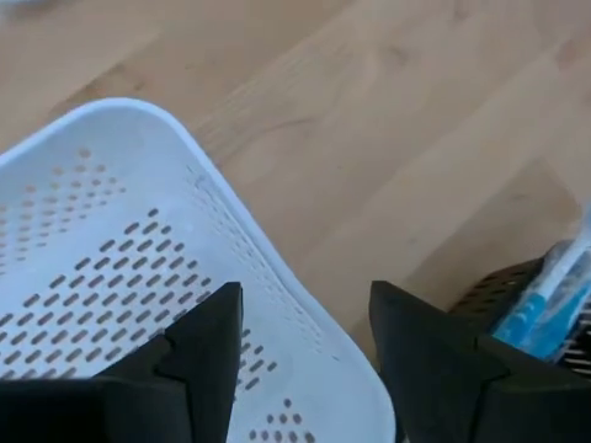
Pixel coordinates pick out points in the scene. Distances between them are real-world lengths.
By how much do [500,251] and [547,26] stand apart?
147mm

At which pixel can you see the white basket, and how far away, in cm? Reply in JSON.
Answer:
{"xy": [91, 284], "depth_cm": 18.4}

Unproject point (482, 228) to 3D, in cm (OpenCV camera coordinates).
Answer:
(10.6, 0.4, 23.6)

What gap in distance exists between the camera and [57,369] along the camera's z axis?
175 millimetres

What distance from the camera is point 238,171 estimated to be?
0.679ft

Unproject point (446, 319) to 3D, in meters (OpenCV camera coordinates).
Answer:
(0.031, 0.020, 0.083)

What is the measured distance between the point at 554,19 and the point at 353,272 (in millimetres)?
208

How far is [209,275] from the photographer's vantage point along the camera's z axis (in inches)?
7.67

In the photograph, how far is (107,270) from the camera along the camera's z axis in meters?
0.184

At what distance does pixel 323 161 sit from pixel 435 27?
0.360ft

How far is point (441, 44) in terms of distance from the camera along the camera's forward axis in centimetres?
24.3

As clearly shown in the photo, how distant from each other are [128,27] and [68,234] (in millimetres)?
112

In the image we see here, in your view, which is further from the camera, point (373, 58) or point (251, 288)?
point (373, 58)

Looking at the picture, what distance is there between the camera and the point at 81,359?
178 mm

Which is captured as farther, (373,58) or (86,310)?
(373,58)

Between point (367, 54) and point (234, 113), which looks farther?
point (367, 54)

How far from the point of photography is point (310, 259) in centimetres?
21.2

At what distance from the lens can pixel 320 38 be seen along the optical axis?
0.226m
